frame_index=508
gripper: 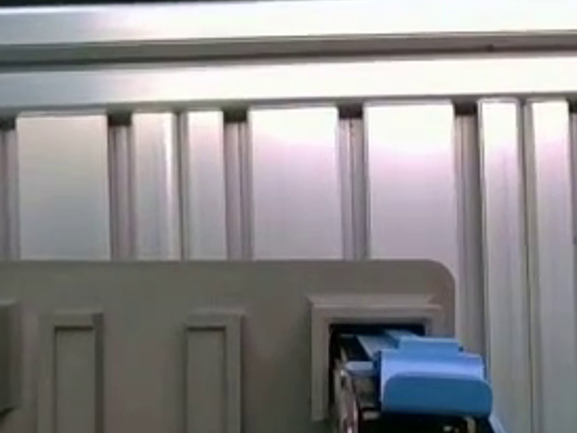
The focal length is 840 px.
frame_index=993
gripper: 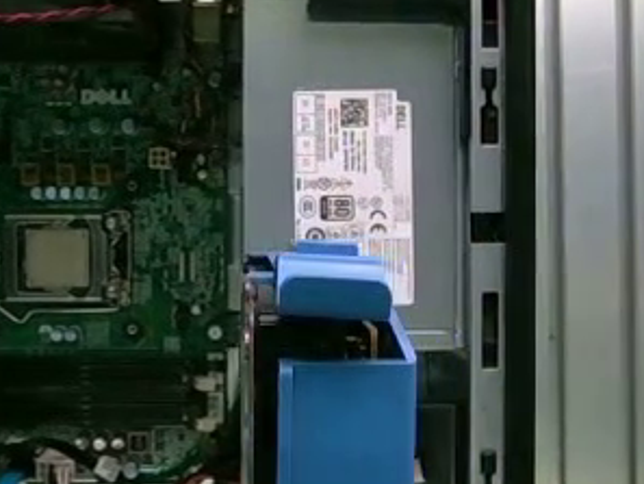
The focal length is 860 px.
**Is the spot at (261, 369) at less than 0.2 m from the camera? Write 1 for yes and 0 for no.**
1

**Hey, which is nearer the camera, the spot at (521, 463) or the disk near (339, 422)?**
disk near (339, 422)

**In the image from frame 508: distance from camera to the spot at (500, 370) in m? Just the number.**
0.280

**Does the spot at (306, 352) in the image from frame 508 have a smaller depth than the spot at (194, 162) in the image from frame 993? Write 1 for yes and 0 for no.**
1

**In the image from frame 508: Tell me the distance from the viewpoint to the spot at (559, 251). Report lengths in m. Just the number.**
0.282

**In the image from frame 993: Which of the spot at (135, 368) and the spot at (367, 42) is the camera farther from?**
spot at (135, 368)

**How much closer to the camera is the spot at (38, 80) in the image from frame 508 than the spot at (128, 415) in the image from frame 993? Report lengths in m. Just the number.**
0.145

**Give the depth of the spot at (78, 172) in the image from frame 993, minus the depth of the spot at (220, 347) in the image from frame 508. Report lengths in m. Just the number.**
0.165

